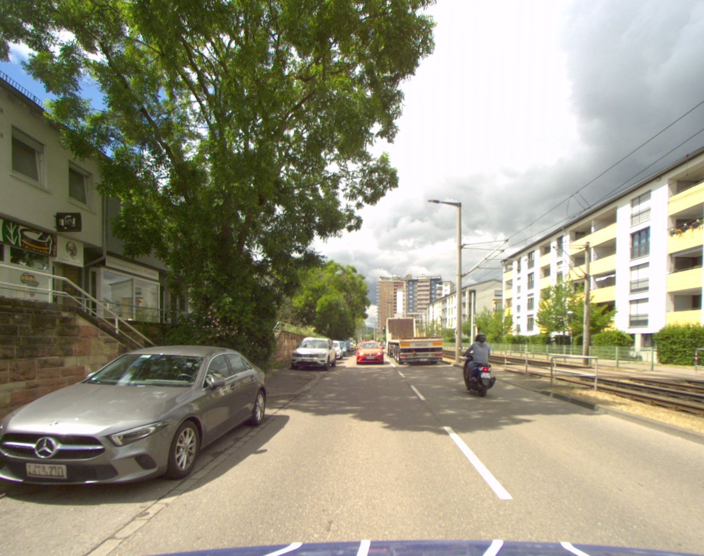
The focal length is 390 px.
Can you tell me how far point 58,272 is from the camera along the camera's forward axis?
1392cm

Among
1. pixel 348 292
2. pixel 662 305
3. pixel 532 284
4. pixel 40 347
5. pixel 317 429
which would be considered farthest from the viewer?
pixel 532 284

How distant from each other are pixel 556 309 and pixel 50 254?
45.1 meters

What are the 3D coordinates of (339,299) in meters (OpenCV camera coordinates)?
(-1.29, 2.36, 39.60)

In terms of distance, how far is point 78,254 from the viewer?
1348 centimetres

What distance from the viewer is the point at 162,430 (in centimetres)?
395

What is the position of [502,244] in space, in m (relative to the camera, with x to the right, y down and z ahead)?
(8.63, -1.79, 22.78)

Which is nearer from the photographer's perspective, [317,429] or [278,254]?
[317,429]

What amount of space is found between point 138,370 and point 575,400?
905cm

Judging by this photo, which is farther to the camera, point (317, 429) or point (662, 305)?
point (662, 305)

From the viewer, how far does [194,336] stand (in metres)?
11.7

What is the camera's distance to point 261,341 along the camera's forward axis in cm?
1396

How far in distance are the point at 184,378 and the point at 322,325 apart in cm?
4222

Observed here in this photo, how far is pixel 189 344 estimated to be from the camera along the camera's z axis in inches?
460

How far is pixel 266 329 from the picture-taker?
12.6m

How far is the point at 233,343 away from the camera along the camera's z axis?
1199 centimetres

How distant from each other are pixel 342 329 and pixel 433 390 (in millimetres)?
32508

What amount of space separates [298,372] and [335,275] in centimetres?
2498

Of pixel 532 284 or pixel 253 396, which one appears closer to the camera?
pixel 253 396

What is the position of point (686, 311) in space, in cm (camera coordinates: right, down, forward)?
(2261, 231, 2563)

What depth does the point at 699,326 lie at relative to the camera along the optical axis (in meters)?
21.3

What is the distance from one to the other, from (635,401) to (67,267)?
55.9 ft

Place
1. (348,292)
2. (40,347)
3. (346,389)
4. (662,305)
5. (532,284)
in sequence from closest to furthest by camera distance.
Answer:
(40,347) → (346,389) → (662,305) → (348,292) → (532,284)
